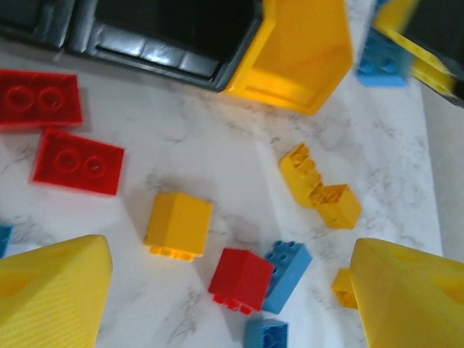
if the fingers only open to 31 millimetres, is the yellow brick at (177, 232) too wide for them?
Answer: Yes.
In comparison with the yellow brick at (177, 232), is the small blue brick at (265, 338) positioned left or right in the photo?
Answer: Right.
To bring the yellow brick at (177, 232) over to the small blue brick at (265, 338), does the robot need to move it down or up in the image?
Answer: Down.
